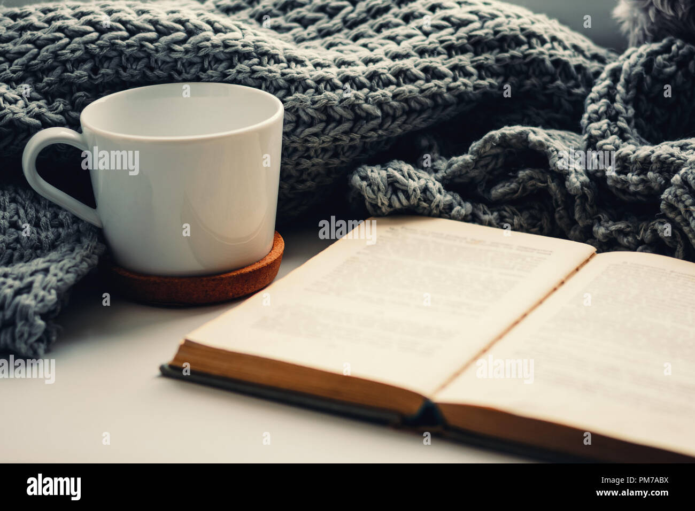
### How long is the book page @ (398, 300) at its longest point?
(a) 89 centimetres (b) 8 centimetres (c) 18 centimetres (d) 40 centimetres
c

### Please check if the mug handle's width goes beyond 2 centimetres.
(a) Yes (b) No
a

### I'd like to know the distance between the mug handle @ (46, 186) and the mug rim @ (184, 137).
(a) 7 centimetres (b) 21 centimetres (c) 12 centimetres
a

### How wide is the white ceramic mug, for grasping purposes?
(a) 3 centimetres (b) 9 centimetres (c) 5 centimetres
b

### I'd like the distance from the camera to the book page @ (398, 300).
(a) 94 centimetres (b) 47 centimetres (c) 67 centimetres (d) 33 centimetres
b

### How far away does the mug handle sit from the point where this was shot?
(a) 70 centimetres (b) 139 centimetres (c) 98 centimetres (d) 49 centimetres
d

